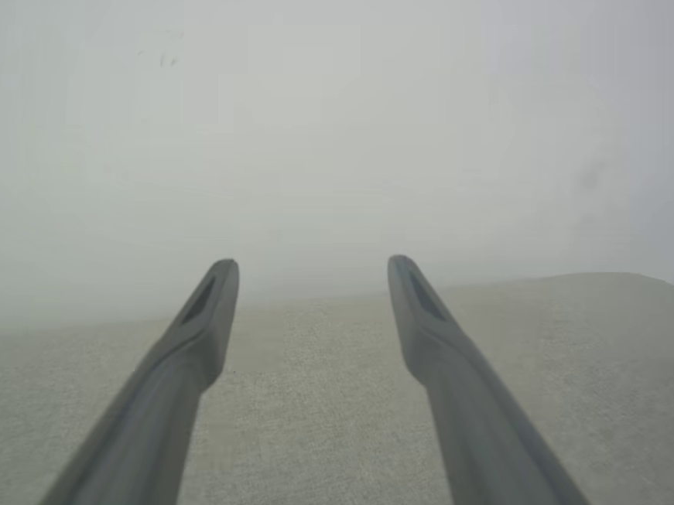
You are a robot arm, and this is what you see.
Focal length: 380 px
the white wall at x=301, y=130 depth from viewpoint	51.1 cm
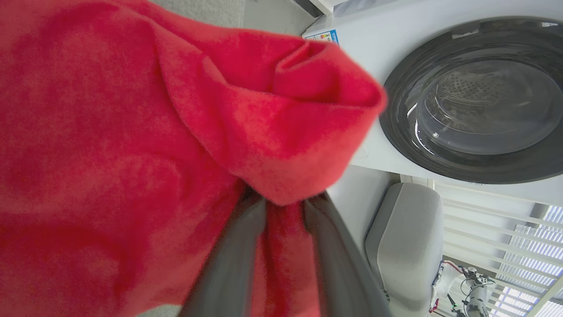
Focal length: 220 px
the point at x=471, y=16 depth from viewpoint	38.1 cm
